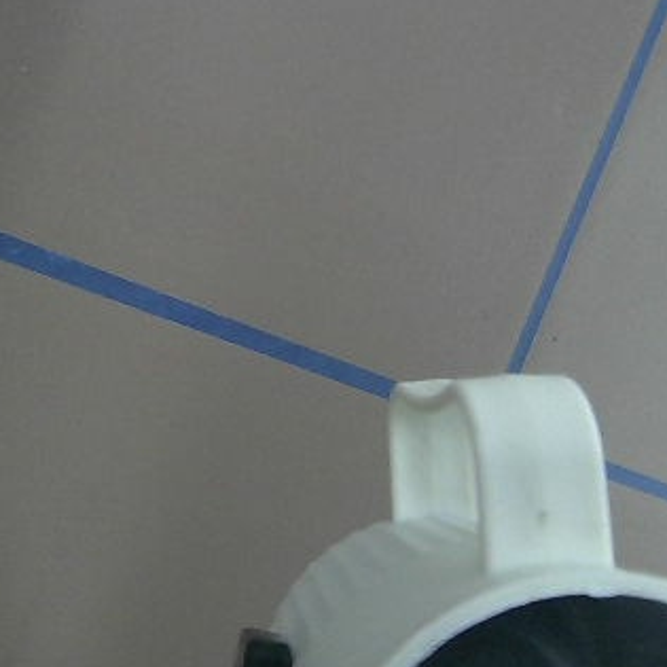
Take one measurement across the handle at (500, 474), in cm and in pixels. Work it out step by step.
True size ≈ 3.0 cm
Edges: (496, 378), (504, 570)
Size in the image = √((504 - 496)² + (570 - 378)²) = 192 px
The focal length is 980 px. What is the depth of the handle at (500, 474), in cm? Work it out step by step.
Depth = focal length × true size / size in the image = 980 × 3.0 / 192 = 15.3 cm
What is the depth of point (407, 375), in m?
0.487
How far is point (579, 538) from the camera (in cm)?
15.4
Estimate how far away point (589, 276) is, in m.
0.540
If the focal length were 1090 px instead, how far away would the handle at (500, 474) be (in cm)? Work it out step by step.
Depth = focal length × true size / size in the image = 1090 × 3.0 / 192 = 17.0 cm
